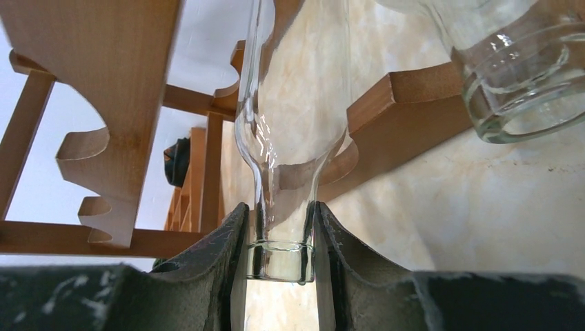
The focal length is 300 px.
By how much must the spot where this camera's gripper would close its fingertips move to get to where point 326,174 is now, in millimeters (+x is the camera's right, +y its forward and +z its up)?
(24, 28, 16)

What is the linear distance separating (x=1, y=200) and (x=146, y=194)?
1.247ft

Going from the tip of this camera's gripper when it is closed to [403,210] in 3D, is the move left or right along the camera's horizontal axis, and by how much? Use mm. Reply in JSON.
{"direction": "right", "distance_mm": 59}

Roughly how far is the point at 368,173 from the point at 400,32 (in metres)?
0.085

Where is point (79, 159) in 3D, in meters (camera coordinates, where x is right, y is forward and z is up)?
(-0.095, 0.131, 0.003)

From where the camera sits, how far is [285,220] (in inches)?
4.82

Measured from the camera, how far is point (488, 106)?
76 mm

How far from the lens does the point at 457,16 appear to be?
0.089 meters

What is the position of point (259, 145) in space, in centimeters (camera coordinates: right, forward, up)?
(-1.5, 13.3, 1.0)

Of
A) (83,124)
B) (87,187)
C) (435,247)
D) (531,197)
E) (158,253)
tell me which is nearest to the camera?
(531,197)

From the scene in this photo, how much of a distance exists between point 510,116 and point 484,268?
64 millimetres

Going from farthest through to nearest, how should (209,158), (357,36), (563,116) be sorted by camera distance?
1. (209,158)
2. (357,36)
3. (563,116)

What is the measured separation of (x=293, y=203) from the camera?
12.8 centimetres

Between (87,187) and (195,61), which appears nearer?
(87,187)

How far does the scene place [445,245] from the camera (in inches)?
4.94

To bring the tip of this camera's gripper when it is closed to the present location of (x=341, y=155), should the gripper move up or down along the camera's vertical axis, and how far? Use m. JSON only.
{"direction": "up", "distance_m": 0.027}

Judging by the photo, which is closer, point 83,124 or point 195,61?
point 195,61

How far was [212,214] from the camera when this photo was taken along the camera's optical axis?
382 mm

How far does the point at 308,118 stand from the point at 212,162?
30.0 centimetres

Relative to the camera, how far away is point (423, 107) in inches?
4.23

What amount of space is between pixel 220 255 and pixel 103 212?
165 millimetres

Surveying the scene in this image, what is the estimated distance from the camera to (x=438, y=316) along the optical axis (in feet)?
0.102

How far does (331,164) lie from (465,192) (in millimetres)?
72

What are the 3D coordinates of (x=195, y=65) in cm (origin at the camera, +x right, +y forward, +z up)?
(-15.6, 47.6, 16.3)

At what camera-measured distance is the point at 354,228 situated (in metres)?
0.179

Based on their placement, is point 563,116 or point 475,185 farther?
point 475,185

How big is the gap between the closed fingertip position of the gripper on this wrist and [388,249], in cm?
5.7
